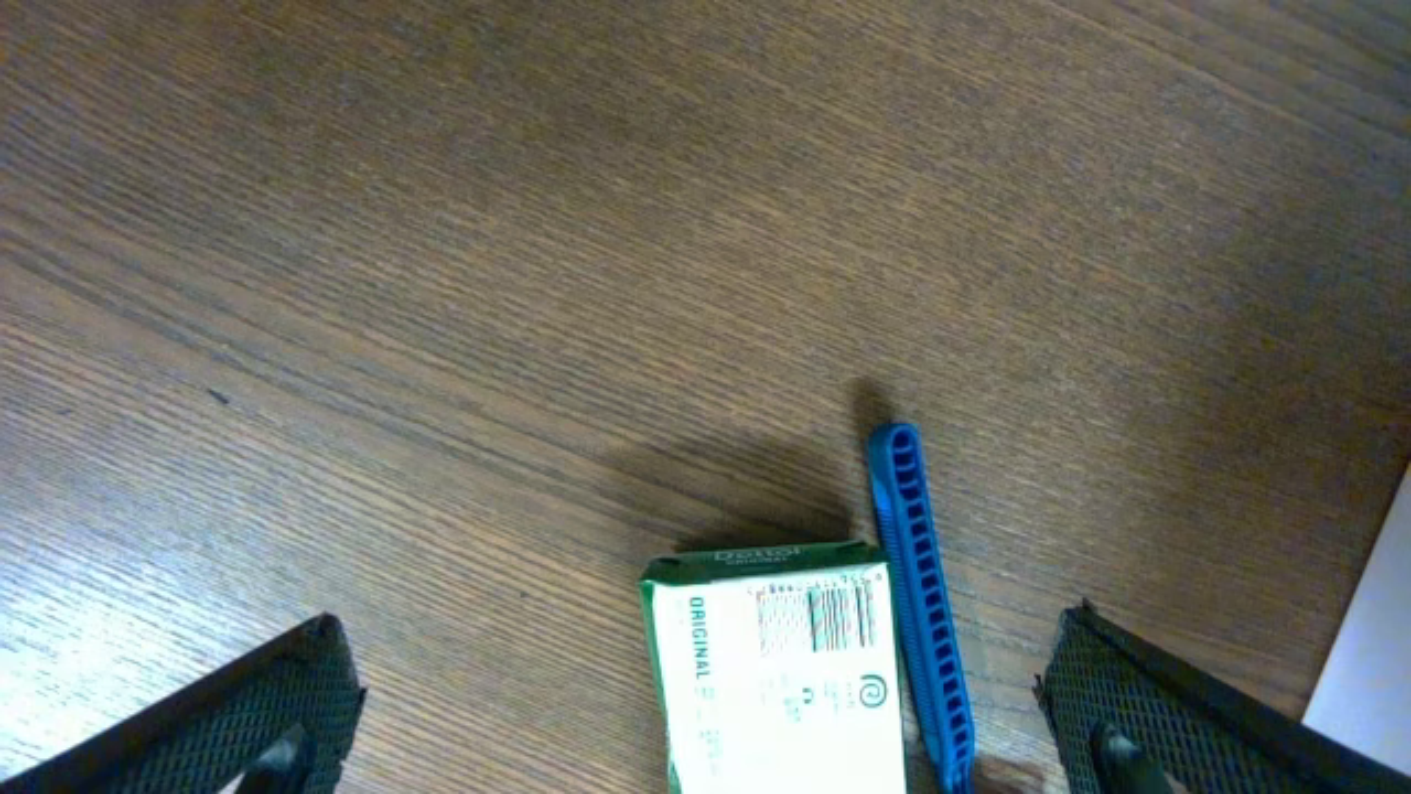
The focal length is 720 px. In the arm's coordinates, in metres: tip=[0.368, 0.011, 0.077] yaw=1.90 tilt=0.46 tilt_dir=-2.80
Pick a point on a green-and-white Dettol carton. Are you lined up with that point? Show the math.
Green-and-white Dettol carton: pixel (772, 640)
Where the gripper would land: (704, 531)
Offset right in the picture ≈ 0.016 m
Offset up in the picture ≈ -0.019 m
Picture right, in the arm's axes = (cos(yaw), sin(yaw)) = (cos(1.90), sin(1.90)) = (-0.323, 0.946)
Picture up, in the arm's axes = (-sin(yaw), cos(yaw)) = (-0.946, -0.323)
Move = offset right × picture right + offset up × picture up = 0.016 × (-0.323, 0.946) + (-0.019) × (-0.946, -0.323) = (0.013, 0.021) m
New position = tip + move = (0.368, 0.011) + (0.013, 0.021) = (0.381, 0.032) m
Length of the move = √(0.013² + 0.021²) = 0.025 m
Lined up (within 0.02 m)? 0.025 ≥ 0.02, so no
